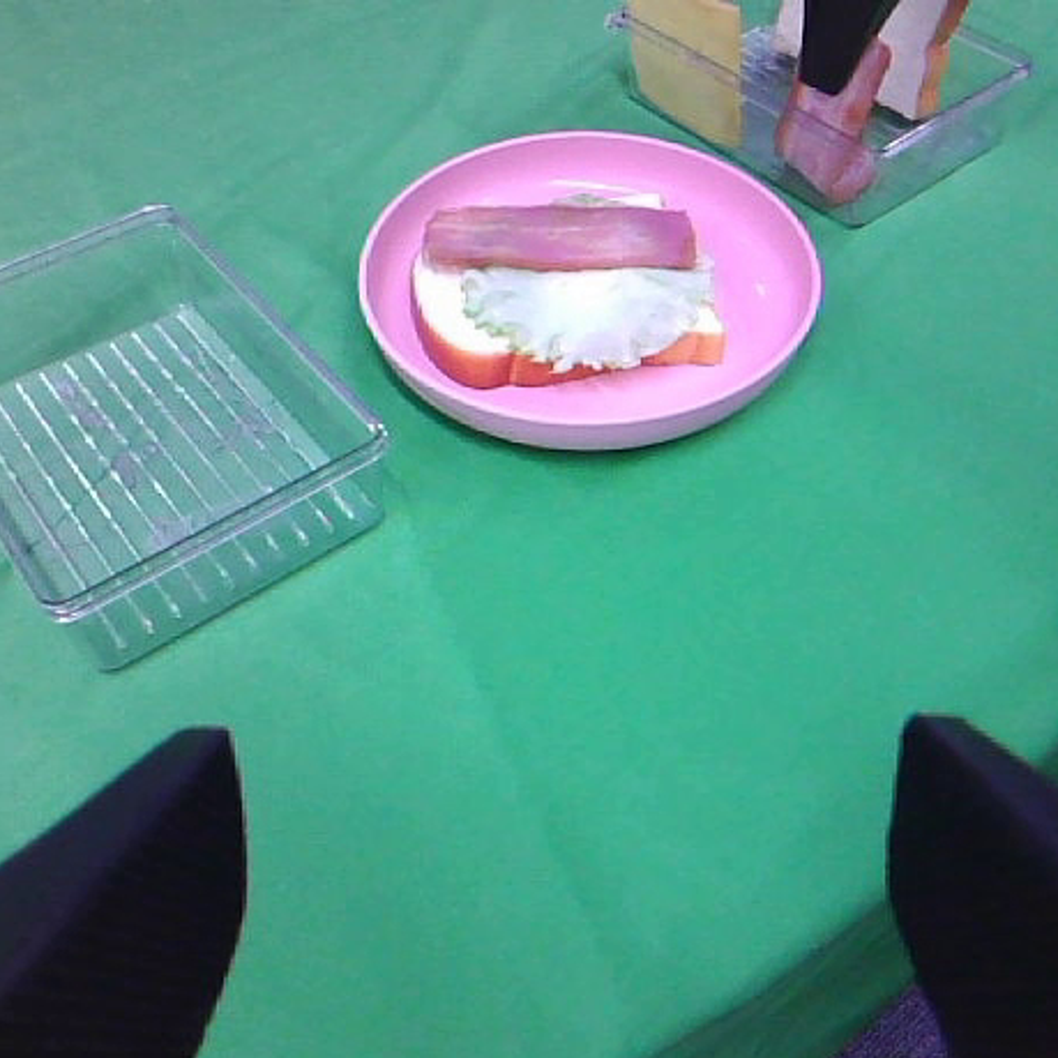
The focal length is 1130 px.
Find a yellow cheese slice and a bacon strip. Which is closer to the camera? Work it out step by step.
Yellow cheese slice: pixel (692, 93), depth ~ 62.8 cm
Bacon strip: pixel (549, 236), depth ~ 53.4 cm
Compare the depths: 53.4 < 62.8
Answer: bacon strip
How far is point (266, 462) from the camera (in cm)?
48.3
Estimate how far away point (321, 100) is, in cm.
67.0
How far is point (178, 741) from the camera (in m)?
0.112
